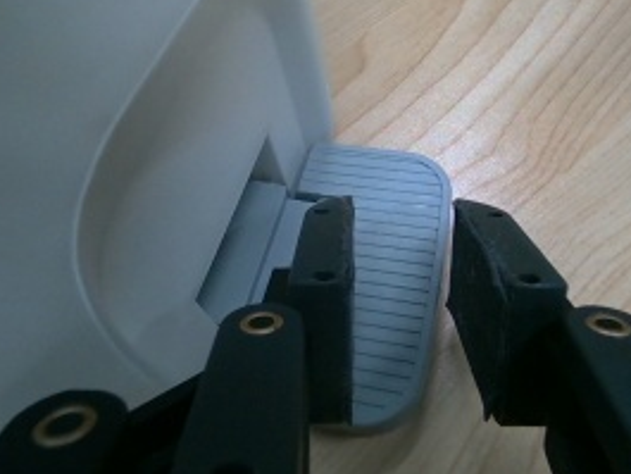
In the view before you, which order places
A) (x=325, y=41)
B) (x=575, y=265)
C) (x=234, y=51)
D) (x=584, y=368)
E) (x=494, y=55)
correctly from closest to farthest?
(x=584, y=368) → (x=234, y=51) → (x=575, y=265) → (x=494, y=55) → (x=325, y=41)

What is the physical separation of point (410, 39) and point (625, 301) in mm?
108

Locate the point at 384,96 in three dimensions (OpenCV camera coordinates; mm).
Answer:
(22, -44, 158)

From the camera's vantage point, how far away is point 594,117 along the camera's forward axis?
5.38 inches

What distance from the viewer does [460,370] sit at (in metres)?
0.11

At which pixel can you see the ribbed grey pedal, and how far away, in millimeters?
(396,298), 101 millimeters

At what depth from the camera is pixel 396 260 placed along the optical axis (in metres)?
0.10

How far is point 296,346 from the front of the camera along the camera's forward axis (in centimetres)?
6.4

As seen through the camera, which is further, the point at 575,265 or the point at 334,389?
the point at 575,265

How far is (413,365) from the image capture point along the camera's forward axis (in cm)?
10.7

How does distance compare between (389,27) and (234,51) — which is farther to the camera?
(389,27)

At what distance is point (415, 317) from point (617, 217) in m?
0.06

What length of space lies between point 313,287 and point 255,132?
0.04 meters

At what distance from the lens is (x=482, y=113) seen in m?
0.15

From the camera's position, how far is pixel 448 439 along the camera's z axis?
4.06 inches

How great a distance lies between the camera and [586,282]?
4.45 inches

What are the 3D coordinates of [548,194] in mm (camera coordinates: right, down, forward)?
(59, -11, 127)

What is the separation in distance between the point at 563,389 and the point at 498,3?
0.487 feet
